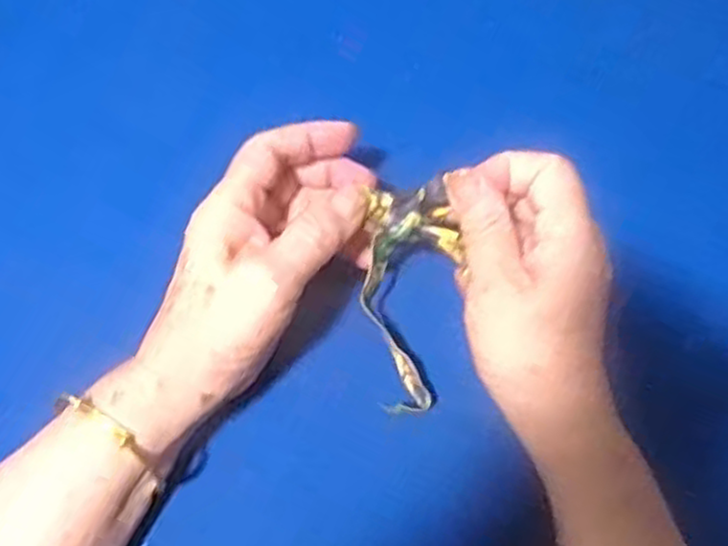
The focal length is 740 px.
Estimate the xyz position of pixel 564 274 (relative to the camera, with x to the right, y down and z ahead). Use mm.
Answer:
(87, 1, 317)

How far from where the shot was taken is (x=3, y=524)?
31.9cm

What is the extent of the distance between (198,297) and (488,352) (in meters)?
0.13

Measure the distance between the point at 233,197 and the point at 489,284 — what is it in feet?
0.40

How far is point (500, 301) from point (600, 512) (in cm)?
10.0

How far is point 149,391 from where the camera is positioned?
33.3cm

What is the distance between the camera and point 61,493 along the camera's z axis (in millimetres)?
324

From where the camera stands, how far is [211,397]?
341 mm

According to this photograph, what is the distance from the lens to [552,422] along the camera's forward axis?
317 mm

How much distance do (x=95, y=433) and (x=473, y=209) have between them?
0.640 feet

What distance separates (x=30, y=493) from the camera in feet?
1.06

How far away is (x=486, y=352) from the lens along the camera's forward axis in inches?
12.80

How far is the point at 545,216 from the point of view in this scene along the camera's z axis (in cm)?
33.1

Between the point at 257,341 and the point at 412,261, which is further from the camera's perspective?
the point at 412,261

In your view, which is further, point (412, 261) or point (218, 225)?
point (412, 261)

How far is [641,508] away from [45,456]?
0.26 m

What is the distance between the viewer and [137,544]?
0.37m

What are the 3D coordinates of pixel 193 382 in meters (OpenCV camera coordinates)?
(-0.075, 0.049, 0.334)

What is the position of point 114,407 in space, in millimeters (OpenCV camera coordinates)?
(-109, 59, 332)

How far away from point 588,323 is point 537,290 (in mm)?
26
